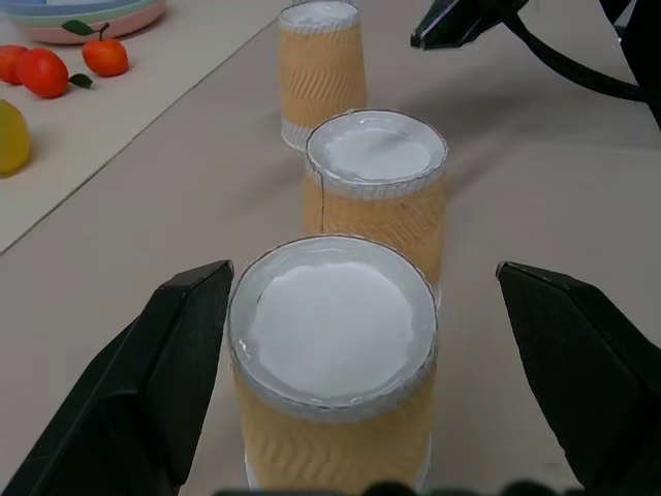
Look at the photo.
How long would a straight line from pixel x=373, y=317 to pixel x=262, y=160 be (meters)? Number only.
0.220
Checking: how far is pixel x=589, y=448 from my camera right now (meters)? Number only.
0.070
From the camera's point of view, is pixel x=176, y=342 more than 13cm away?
No
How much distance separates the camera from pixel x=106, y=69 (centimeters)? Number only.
41.4
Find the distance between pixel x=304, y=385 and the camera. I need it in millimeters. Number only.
91
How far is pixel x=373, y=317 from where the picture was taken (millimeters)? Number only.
102
